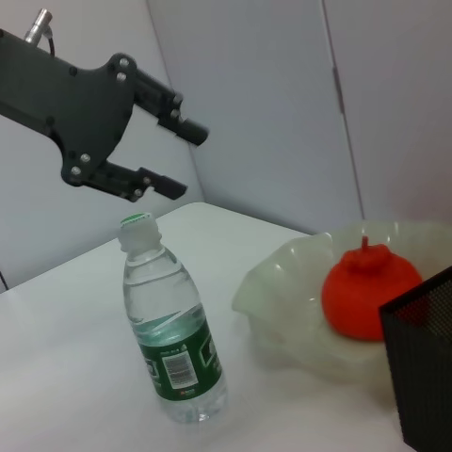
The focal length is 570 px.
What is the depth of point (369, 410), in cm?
42.7
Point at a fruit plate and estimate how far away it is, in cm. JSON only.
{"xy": [284, 299], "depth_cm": 55.6}
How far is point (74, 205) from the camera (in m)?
0.90
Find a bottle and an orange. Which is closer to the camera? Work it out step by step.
Bottle: at (172, 340), depth ≈ 43.8 cm
Orange: at (369, 292), depth ≈ 48.3 cm
Comparison: 43.8 < 48.3
Closer to the camera: bottle
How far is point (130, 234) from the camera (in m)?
0.42
